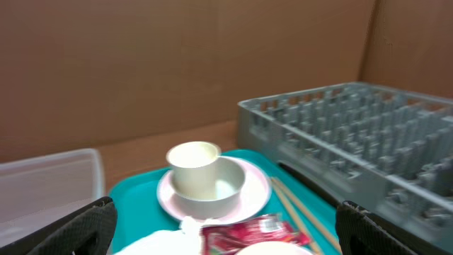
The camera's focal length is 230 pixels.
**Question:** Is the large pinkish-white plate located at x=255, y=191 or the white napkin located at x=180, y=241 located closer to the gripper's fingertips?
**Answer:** white napkin

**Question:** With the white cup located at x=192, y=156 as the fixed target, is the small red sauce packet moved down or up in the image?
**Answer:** up

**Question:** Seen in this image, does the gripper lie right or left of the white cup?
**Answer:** right

